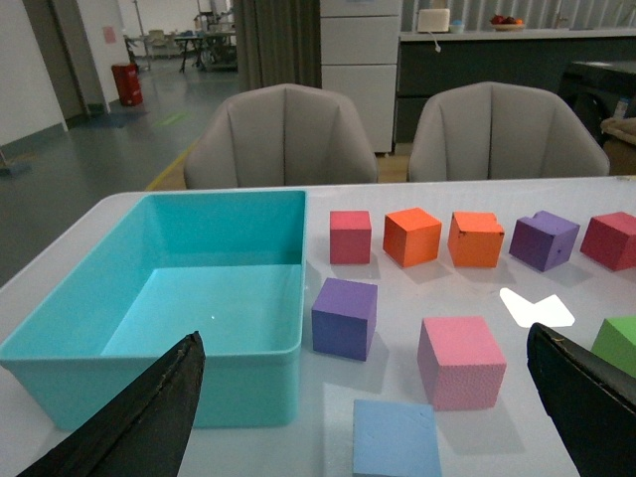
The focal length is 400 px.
Can you tell how far the blue block at (394, 432) is from the camera, in mm? 283 mm.
In the left-right direction, how far is the blue block at (394, 432) from the fingers, in mm? Right 46 mm.
According to the camera on the gripper, do we move up or down to point at the blue block at (394, 432)? Down.
